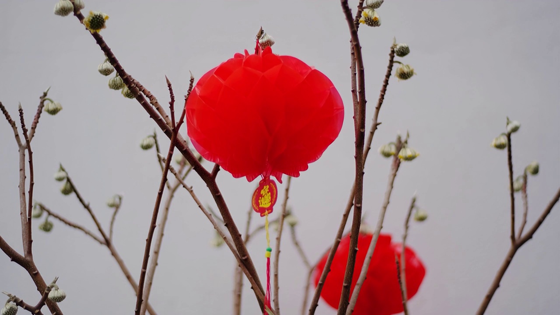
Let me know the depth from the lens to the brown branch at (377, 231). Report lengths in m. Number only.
0.708
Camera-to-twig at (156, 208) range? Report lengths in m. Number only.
0.592
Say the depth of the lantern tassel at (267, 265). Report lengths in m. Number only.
0.645
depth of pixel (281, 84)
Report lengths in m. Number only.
0.600
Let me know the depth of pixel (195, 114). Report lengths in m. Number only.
0.609
